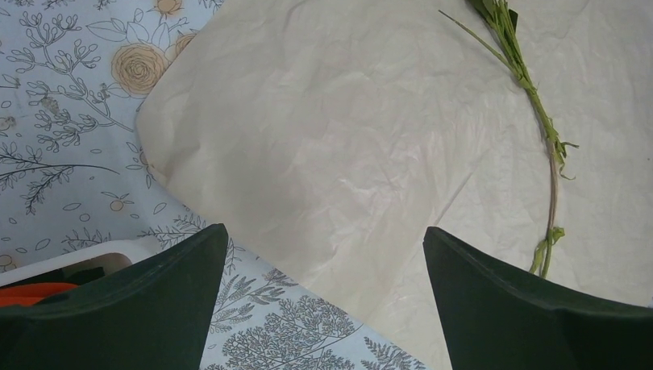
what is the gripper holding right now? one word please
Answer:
nothing
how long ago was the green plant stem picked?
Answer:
i can't tell from a photo when it was picked.
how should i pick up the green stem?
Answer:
gently, with a light grip
From the camera, how far is the flat paper located at (335, 136) (centimetres)?
Answer:
29.3
